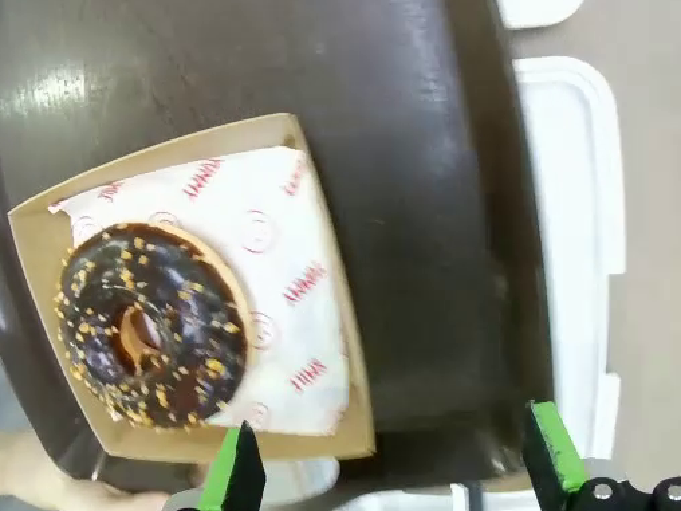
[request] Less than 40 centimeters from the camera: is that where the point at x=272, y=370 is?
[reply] Yes
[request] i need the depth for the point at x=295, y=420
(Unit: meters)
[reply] 0.179 meters
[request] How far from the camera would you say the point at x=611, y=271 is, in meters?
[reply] 0.363 meters
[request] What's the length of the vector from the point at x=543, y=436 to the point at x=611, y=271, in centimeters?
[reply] 30.1 centimeters
